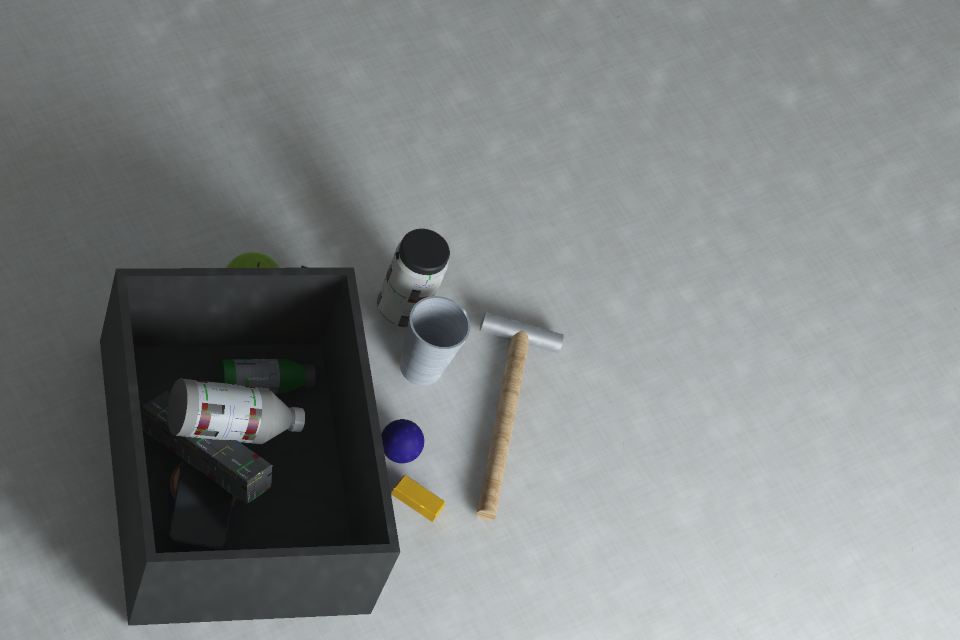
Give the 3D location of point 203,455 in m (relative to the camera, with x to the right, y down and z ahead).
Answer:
(-0.337, 0.165, 2.973)

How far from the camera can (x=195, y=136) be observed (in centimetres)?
333.8

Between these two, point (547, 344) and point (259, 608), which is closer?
point (259, 608)

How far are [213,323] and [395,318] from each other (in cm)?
25.7

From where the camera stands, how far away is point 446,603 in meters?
3.049

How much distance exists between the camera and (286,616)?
2.980 m

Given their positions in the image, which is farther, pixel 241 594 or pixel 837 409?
pixel 837 409

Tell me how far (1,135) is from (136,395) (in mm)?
542

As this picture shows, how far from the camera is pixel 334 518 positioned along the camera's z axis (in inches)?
120.90

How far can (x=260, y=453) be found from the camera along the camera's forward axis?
10.153 feet

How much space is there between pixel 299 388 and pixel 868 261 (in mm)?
884

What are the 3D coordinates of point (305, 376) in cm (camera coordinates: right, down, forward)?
(-22.4, 7.2, 312.8)

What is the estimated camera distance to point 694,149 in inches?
139.52

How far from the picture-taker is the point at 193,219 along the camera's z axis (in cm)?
326.4

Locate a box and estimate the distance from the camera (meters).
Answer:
[211, 454], 2.964 meters

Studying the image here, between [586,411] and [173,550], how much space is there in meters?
0.602

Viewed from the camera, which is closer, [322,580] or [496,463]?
[322,580]

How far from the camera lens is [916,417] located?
3.383 meters
